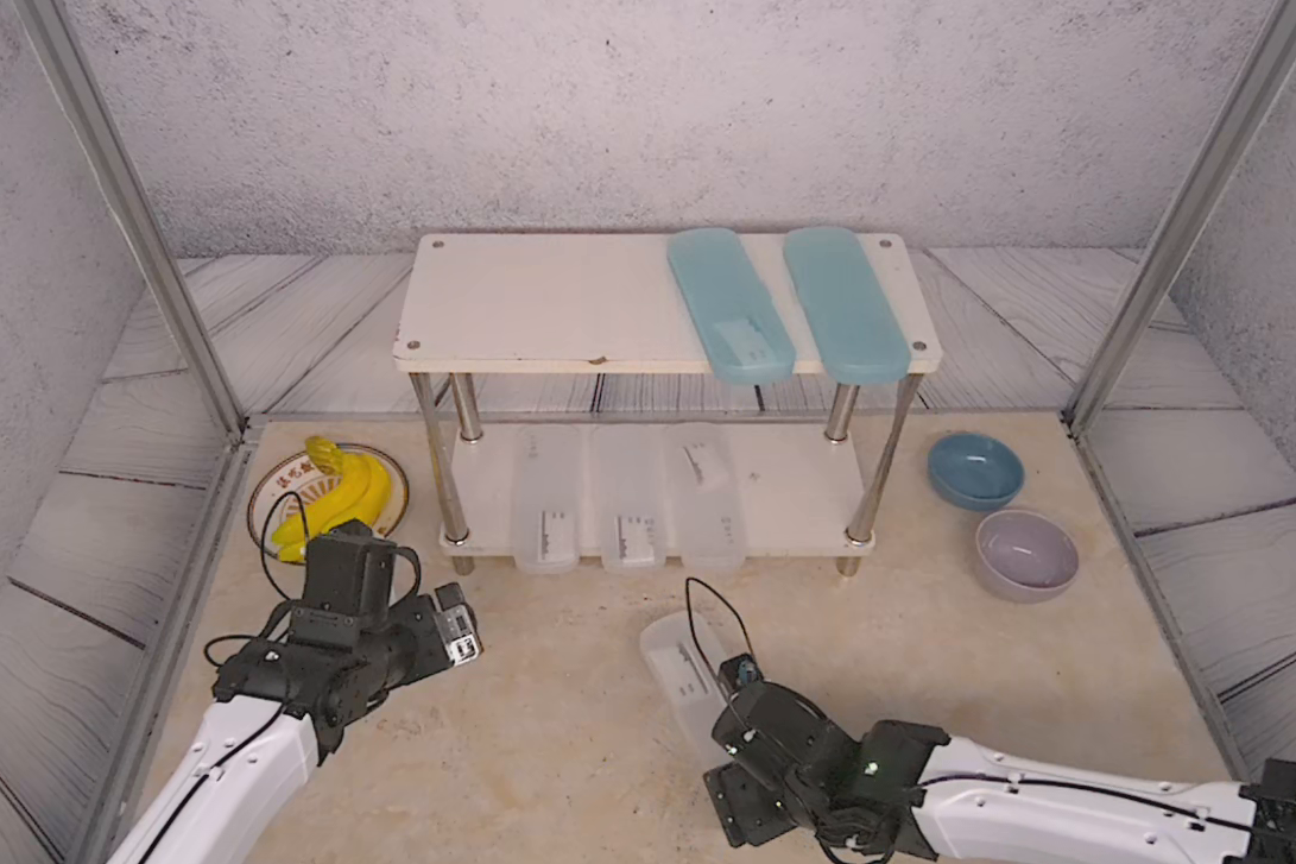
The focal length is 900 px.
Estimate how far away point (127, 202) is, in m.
0.99
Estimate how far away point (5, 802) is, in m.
0.81
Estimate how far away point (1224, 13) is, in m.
0.88
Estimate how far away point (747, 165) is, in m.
1.00
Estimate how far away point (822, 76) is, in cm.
92.3
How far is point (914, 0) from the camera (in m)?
0.87
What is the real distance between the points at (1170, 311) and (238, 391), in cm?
120.2
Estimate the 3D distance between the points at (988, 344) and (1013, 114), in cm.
32.1
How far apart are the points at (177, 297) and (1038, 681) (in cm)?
110.2
